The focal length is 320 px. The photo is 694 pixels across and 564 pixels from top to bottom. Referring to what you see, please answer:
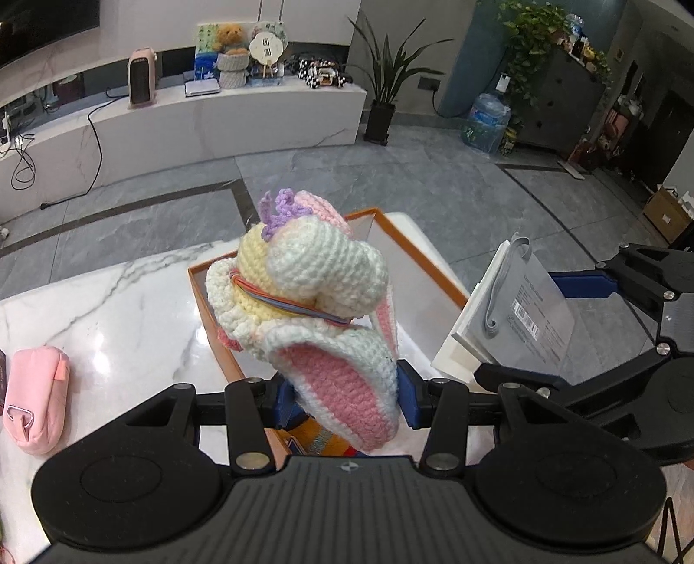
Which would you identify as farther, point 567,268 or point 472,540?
point 567,268

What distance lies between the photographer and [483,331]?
0.494ft

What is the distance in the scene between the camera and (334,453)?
0.239 metres

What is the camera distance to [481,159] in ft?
6.071

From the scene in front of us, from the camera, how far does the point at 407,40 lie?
53.40 inches

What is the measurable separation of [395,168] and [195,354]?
54.75 inches

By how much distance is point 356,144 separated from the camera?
1.582m

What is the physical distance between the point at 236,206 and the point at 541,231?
145.1 cm

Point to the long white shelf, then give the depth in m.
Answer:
(226, 116), 1.140 m

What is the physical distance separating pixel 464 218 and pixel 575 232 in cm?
86.9

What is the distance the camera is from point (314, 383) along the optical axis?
4.60 inches

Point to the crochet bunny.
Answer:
[312,299]

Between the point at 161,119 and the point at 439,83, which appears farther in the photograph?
the point at 439,83

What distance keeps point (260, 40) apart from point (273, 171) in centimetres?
62.7

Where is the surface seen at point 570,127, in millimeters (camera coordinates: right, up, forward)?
(1963, 1439, 2103)

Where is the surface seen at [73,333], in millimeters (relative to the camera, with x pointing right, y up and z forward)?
(-345, -55, 294)

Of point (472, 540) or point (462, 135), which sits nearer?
point (472, 540)

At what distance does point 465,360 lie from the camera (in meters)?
0.167

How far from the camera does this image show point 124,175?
3.536 ft

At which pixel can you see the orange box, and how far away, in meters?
(429,269), 0.324 meters
